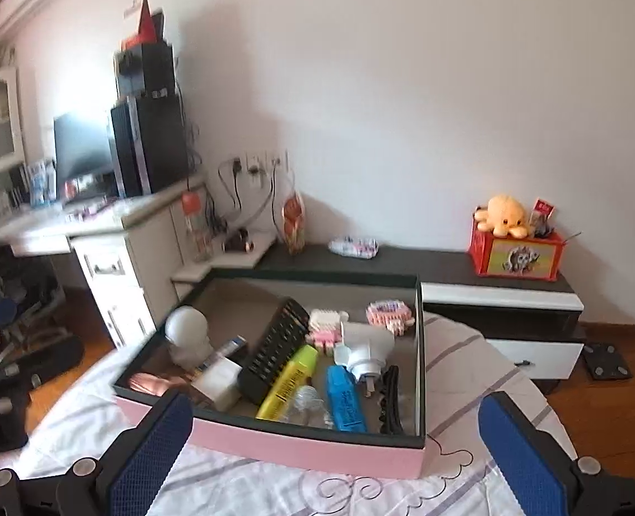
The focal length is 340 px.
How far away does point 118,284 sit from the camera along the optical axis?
3.467 ft

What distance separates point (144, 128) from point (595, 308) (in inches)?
82.12

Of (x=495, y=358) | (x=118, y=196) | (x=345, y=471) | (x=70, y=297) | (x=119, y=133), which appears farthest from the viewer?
(x=70, y=297)

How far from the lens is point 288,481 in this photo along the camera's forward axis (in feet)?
0.767

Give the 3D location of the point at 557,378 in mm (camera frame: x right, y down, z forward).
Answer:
(924, 441, 1022)

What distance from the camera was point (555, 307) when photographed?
92.1cm

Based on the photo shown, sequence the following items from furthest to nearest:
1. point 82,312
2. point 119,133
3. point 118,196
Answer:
point 82,312, point 118,196, point 119,133

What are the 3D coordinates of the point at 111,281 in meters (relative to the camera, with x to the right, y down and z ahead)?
(-0.729, 0.062, 1.056)

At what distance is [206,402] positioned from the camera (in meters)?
0.298

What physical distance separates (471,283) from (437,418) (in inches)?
35.75

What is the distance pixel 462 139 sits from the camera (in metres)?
1.143

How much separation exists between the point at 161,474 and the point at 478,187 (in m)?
1.347

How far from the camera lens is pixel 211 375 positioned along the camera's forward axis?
1.039 ft

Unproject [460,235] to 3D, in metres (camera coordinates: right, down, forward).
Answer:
(0.570, -0.100, 1.297)

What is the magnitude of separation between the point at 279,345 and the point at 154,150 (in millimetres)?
1066

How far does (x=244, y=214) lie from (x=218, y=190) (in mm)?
160

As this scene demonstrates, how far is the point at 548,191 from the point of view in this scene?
1.128 meters

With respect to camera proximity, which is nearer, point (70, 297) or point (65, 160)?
point (65, 160)

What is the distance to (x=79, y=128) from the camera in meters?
1.260

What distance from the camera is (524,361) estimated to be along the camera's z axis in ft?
3.340

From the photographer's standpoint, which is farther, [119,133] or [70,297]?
[70,297]

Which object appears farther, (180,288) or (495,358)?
(180,288)

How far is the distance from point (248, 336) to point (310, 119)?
41.13 inches
